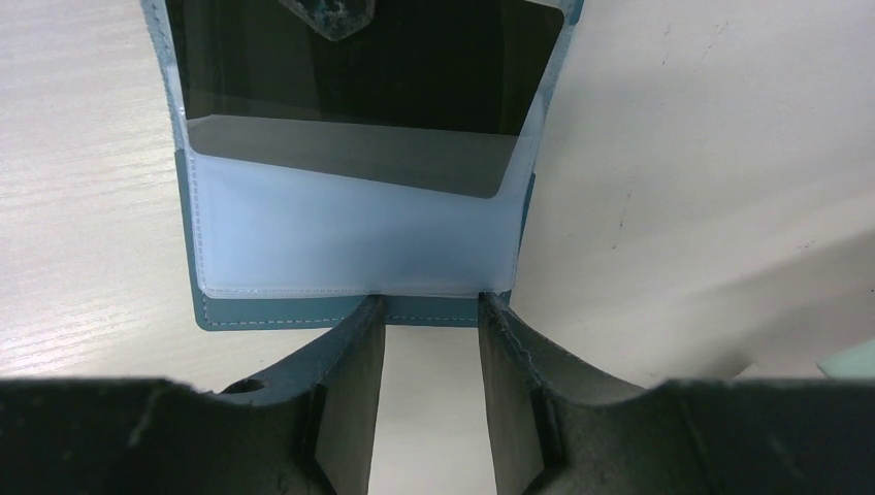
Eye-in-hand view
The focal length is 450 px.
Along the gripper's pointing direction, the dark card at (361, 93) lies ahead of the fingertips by 2 cm.
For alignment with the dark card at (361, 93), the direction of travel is left.
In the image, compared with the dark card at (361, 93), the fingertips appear lower.
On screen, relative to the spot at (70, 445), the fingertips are higher.
